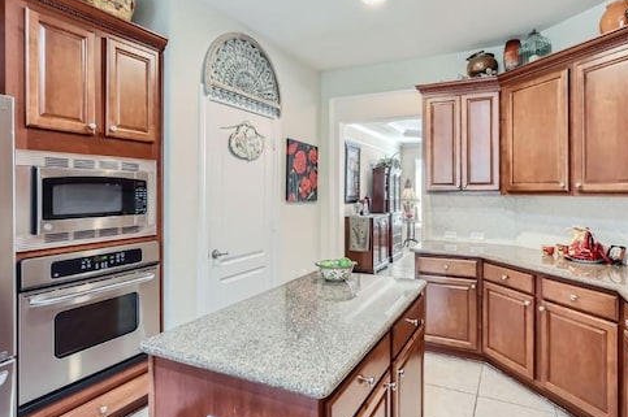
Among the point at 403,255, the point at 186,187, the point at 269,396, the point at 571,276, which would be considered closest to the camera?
the point at 269,396

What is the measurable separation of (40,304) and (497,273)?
2.91m

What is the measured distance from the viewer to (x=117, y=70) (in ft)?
7.38

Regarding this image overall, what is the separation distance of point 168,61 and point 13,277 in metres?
1.56

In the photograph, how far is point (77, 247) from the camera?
6.88 feet

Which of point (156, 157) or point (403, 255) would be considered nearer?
point (156, 157)

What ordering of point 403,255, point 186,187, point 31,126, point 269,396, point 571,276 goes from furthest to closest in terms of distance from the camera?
point 403,255 > point 186,187 > point 571,276 > point 31,126 > point 269,396

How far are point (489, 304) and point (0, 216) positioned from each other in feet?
10.3

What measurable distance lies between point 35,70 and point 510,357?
3.49 meters

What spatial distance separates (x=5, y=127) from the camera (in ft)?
5.80

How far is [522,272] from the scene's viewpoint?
268 cm

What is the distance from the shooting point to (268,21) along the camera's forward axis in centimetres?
306

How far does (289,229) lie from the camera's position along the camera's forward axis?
3.91 meters

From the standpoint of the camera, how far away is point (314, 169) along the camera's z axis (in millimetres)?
4264

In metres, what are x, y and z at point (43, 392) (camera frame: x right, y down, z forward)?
(-1.33, 0.90, 2.01)

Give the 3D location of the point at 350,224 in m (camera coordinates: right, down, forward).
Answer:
(0.61, 0.24, 6.21)

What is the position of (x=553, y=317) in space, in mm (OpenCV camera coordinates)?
(1563, 706, 2452)

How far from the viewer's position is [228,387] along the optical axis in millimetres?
1208

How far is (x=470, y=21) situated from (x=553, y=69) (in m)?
0.75

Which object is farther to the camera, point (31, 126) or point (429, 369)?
point (429, 369)

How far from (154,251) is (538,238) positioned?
306cm

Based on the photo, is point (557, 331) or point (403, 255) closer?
point (557, 331)

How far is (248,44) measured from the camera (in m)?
3.24
